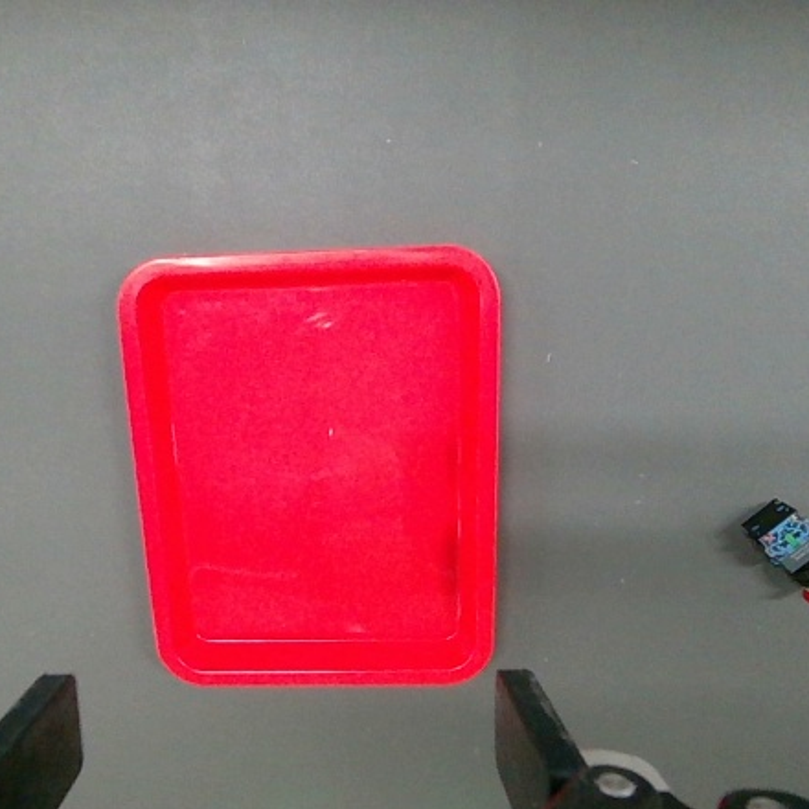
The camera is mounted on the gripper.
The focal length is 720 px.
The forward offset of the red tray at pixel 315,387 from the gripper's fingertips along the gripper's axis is 0.38 m.
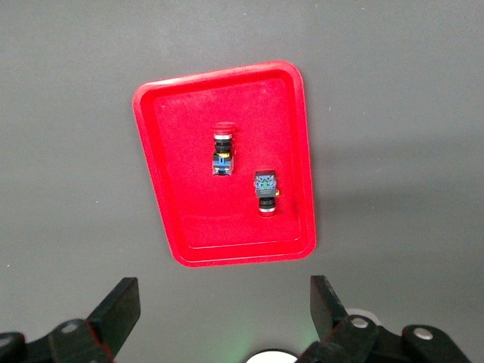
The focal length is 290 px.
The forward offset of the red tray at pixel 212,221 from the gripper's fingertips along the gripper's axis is 0.38 m.
